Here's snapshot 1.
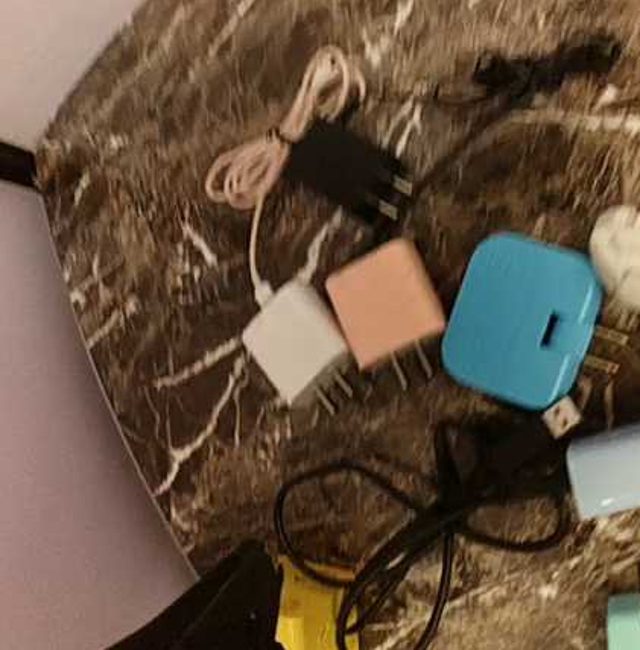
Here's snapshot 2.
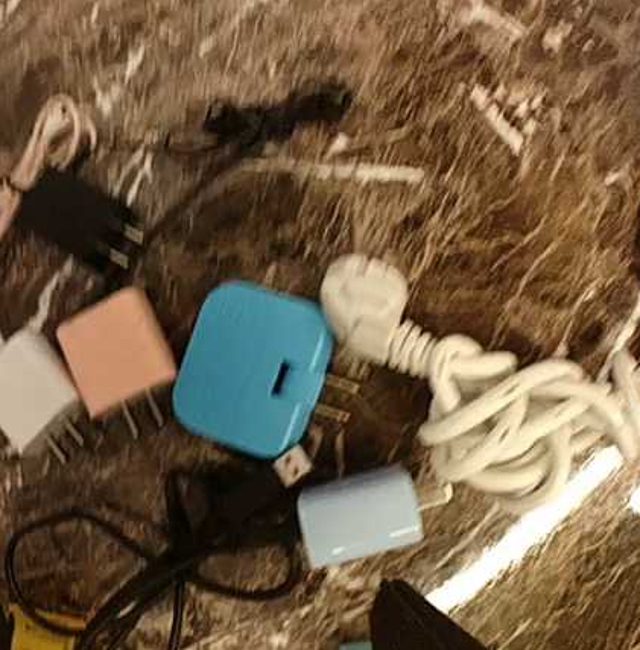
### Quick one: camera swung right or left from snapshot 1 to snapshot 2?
Right

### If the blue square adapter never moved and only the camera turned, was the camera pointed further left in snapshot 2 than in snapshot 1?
No

